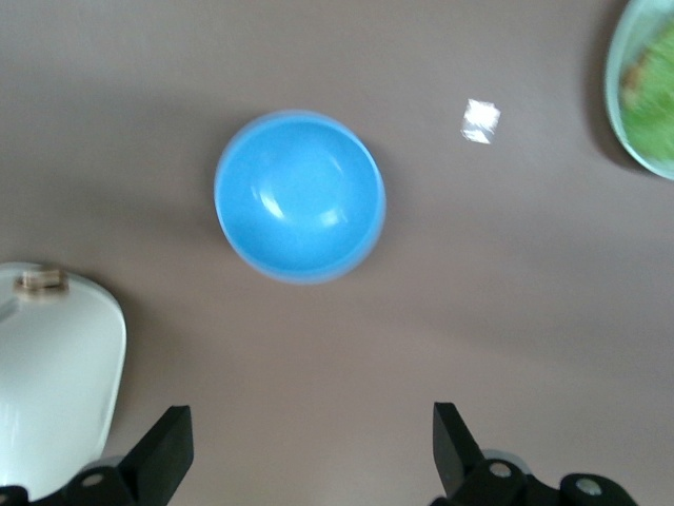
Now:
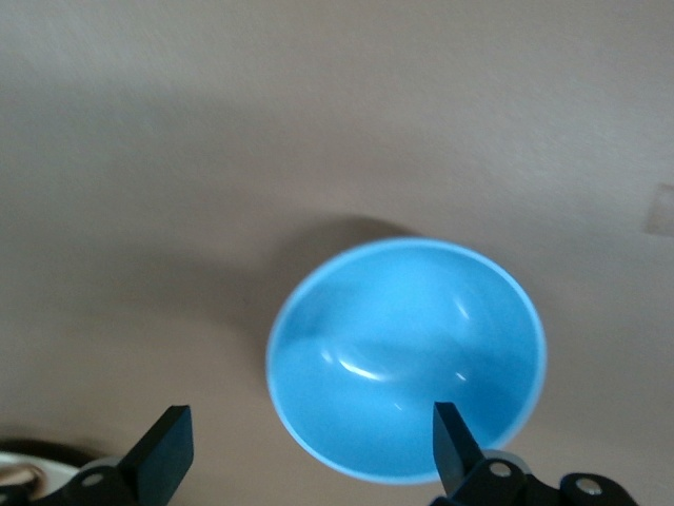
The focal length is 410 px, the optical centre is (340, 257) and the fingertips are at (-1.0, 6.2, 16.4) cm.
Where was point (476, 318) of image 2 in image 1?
[348, 177]
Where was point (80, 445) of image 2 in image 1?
[93, 274]
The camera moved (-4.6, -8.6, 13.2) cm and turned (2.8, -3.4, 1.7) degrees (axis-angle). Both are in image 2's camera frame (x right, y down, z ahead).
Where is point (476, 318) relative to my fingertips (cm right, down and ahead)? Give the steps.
In image 1: (348, 177)
Lens distortion: small
Corrected for the turn = (348, 177) rotated by (-2.8, 3.4, -1.7) degrees = (370, 197)
Parallax in y = 197 - 318 = -121 px
Pixels from centre = 197 - 257 = -60 px
Depth = (focal length * move down - pixels from centre * move ahead) / parallax = (410 * (-8.6) - (-60) * 13.2) / (-121) = (-3526 - (-792)) / (-121) = -2734 / (-121) = 22.6 cm
Right of the camera = (x - centre x) * depth / focal length = (476 - 340) * 22.6 / 410 = 7.5 cm
Down from the camera = (y - centre y) * depth / focal length = (318 - 257) * 22.6 / 410 = 3.4 cm
Offset = (right, down, depth) - fingertips = (7.5, 3.4, 22.6) - (-1.0, 6.2, 16.4) = (8.5, -2.8, 6.2) cm
Between the fingers? no
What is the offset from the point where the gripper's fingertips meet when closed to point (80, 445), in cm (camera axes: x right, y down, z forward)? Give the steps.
In image 1: (93, 274)
Lens distortion: small
Corrected for the turn = (93, 274) rotated by (-2.8, 3.4, -1.7) degrees = (125, 300)
Parallax in y = 300 - 445 = -145 px
Pixels from centre = 300 - 257 = 43 px
Depth = (focal length * move down - pixels from centre * move ahead) / parallax = (410 * (-8.6) - 43 * 13.2) / (-145) = (-3526 - 567.6) / (-145) = -4093.6 / (-145) = 28.2 cm
Right of the camera: about -18.1 cm
Down from the camera: about 13.1 cm
Offset = (right, down, depth) - fingertips = (-18.1, 13.1, 28.2) - (-1.0, 6.2, 16.4) = (-17.1, 6.9, 11.8) cm
Between the fingers? no
